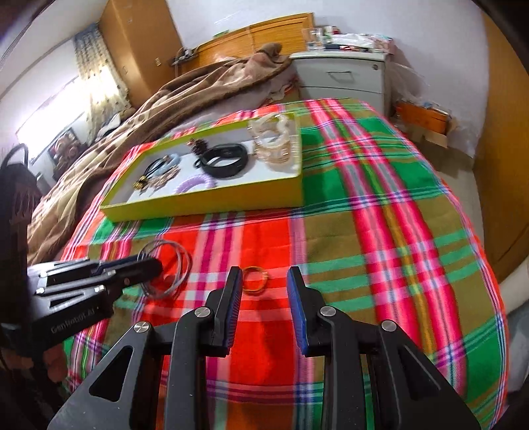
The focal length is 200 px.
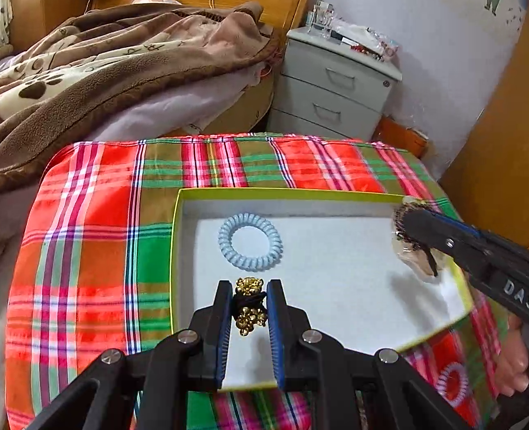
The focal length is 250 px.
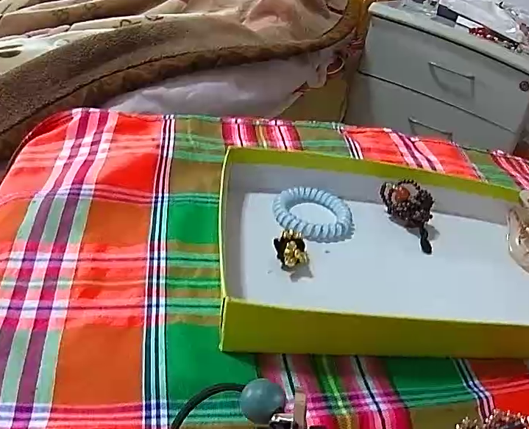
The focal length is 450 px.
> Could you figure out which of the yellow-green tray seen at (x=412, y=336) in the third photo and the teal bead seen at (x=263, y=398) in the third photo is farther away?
the yellow-green tray
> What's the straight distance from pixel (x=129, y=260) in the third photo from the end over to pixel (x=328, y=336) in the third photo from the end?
6.3 inches
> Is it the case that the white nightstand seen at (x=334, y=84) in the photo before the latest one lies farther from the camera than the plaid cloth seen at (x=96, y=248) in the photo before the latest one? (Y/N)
Y
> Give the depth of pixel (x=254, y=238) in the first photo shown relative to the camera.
6.6 inches
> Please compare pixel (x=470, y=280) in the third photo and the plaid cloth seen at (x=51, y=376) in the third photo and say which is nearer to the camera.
the plaid cloth seen at (x=51, y=376) in the third photo
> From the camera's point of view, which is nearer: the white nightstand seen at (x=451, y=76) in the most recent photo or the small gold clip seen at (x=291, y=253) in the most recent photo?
the small gold clip
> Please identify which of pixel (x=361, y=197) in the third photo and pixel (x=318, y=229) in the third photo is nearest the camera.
pixel (x=318, y=229) in the third photo
